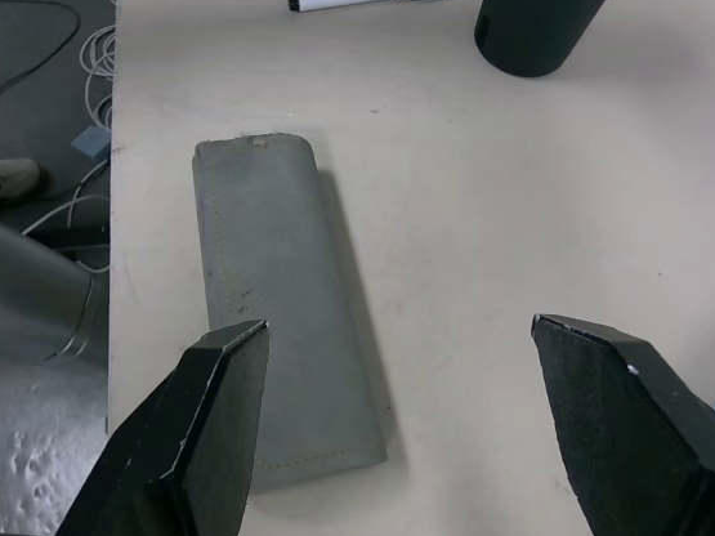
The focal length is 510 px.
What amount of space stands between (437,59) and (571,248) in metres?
0.13

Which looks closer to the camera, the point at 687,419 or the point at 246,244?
the point at 687,419

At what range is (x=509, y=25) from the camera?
0.911 feet

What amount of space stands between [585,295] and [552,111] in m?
0.11

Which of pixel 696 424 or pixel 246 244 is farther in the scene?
pixel 246 244

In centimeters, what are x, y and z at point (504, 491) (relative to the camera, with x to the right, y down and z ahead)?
(5.6, 8.6, 19.4)

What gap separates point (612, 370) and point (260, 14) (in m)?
0.29

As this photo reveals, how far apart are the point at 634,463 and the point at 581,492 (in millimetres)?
16

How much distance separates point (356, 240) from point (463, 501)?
11.9 centimetres

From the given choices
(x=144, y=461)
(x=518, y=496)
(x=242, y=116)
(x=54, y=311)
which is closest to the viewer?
(x=144, y=461)

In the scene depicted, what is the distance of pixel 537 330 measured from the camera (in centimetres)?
10.4

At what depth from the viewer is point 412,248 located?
0.778 feet

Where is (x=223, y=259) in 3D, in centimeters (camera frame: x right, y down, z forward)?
(-5.7, -0.3, 21.5)

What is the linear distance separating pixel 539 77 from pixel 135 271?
24.7 centimetres

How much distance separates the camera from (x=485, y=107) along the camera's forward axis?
28.5cm

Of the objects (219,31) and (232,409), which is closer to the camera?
(232,409)

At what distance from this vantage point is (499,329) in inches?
8.82

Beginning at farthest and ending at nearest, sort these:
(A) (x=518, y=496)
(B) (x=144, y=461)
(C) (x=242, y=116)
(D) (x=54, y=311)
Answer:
1. (D) (x=54, y=311)
2. (C) (x=242, y=116)
3. (A) (x=518, y=496)
4. (B) (x=144, y=461)

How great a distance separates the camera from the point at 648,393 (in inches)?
2.70

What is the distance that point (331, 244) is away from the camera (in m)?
0.22

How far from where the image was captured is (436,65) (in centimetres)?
29.5

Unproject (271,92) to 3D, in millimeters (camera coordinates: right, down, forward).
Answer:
(-46, -94, 272)

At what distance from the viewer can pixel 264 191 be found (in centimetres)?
23.0
